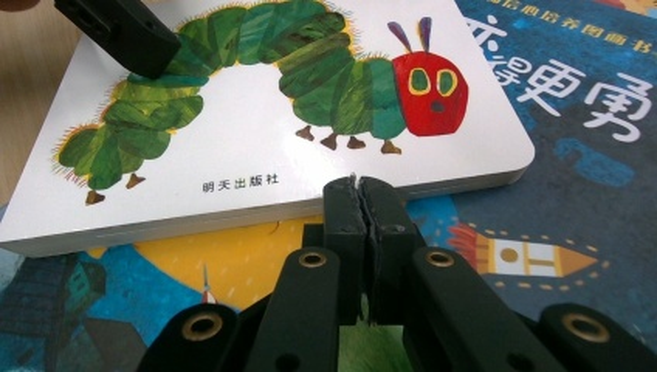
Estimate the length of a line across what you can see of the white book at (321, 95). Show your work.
Actual span ≈ 16.3 cm
Opposite edges: (37, 139), (491, 69)
Apparent span = √((491 - 37)² + (139 - 69)²) = 459 px
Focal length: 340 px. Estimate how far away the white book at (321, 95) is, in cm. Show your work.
Distance = focal length × actual span / apparent span = 340 × 16.3 / 459 = 12.1 cm
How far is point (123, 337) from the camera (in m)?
0.10
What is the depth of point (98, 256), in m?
0.12
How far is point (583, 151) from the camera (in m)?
0.12
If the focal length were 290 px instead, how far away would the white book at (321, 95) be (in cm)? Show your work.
Distance = focal length × actual span / apparent span = 290 × 16.3 / 459 = 10.3 cm
